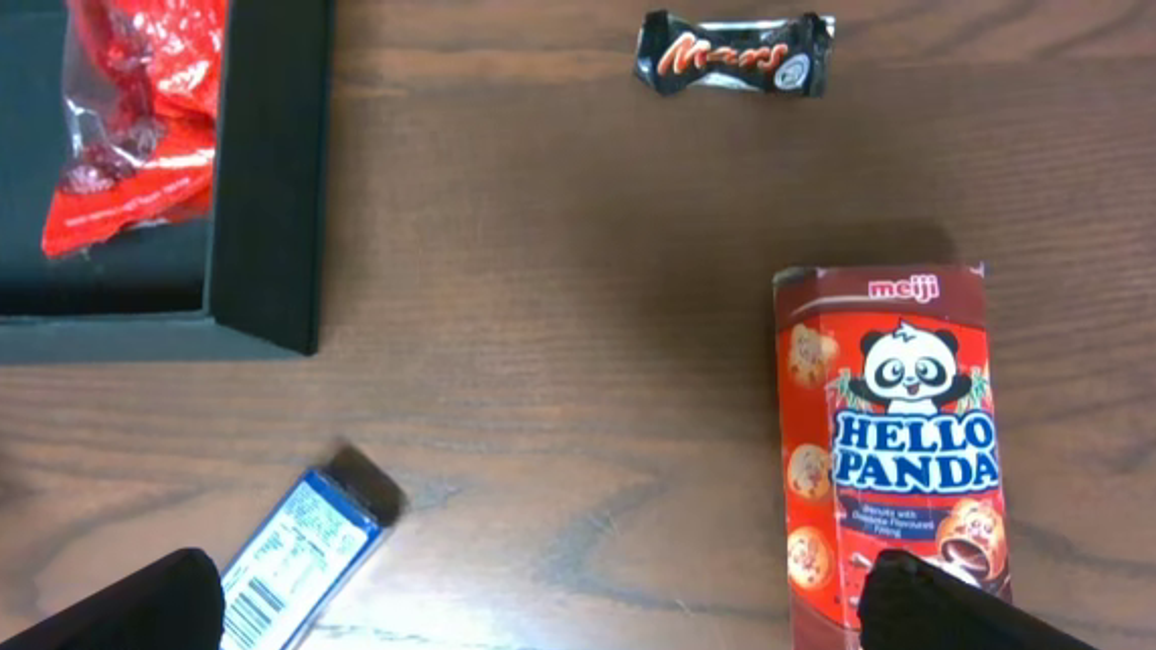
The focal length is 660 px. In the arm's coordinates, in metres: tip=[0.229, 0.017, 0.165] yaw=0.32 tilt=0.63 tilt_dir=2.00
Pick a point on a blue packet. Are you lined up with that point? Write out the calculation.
Blue packet: pixel (302, 567)
Where the gripper would land if it went straight down: (571, 530)
Error right in the image ≈ -0.103 m
Error up in the image ≈ -0.014 m
Image right, in the arm's axes = (cos(yaw), sin(yaw)) = (cos(0.32), sin(0.32)) = (0.949, 0.315)
Image up, in the arm's axes = (-sin(yaw), cos(yaw)) = (-0.315, 0.949)
Move = error right × image right + error up × image up = -0.103 × (0.949, 0.315) + (-0.014) × (-0.315, 0.949) = (-0.093, -0.046) m
New position = tip + move = (0.229, 0.017) + (-0.093, -0.046) = (0.136, -0.029) m
Length of the move = √((-0.093)² + (-0.046)²) = 0.104 m
Lined up (within 0.02 m)? 0.104 ≥ 0.02, so no
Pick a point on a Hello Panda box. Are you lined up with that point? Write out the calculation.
Hello Panda box: pixel (889, 468)
Where the gripper would land if it went straight down: (571, 530)
Error right in the image ≈ 0.109 m
Error up in the image ≈ 0.024 m
Image right, in the arm's axes = (cos(yaw), sin(yaw)) = (cos(0.32), sin(0.32)) = (0.949, 0.315)
Image up, in the arm's axes = (-sin(yaw), cos(yaw)) = (-0.315, 0.949)
Move = error right × image right + error up × image up = 0.109 × (0.949, 0.315) + 0.024 × (-0.315, 0.949) = (0.096, 0.057) m
New position = tip + move = (0.229, 0.017) + (0.096, 0.057) = (0.325, 0.074) m
Length of the move = √(0.096² + 0.057²) = 0.112 m
Lined up (within 0.02 m)? 0.112 ≥ 0.02, so no
